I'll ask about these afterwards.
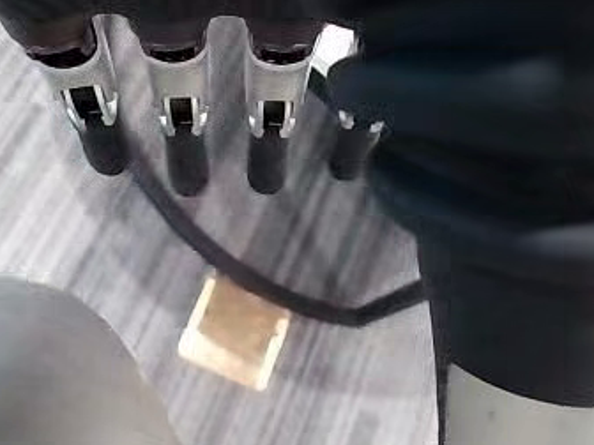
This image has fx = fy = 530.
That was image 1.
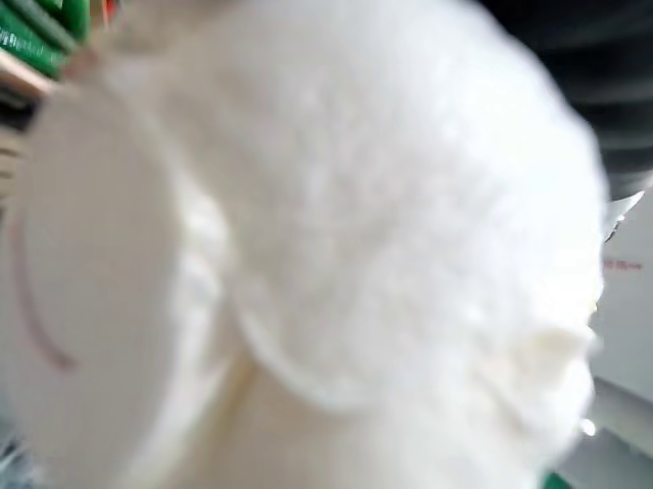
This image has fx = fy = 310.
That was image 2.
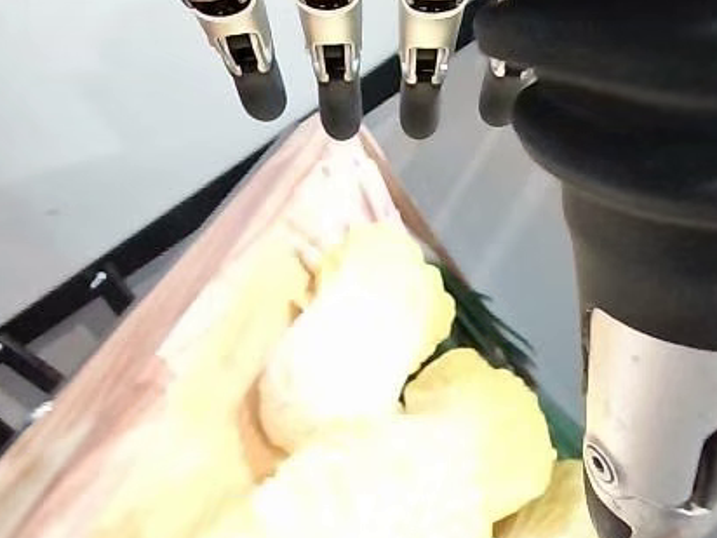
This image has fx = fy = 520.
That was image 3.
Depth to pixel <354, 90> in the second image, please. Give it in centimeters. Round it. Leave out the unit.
9
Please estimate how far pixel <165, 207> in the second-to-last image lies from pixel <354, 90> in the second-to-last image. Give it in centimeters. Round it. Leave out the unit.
6
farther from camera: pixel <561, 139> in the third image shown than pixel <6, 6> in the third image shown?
No
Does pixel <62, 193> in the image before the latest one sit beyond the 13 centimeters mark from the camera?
No
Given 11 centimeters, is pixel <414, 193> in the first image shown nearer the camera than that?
Yes
